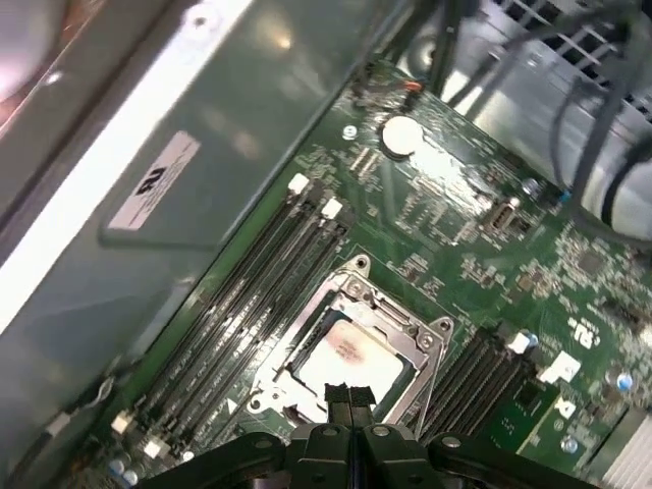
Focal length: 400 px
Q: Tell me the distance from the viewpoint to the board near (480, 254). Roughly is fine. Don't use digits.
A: Two hundred nineteen millimetres
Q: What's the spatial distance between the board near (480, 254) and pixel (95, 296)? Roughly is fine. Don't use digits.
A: One hundred eighty-three millimetres
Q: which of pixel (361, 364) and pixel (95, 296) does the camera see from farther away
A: Pixel (361, 364)
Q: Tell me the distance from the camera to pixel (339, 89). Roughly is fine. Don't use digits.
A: Two hundred fifteen millimetres
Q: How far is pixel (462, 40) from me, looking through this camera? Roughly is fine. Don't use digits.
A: Two hundred thirty-five millimetres
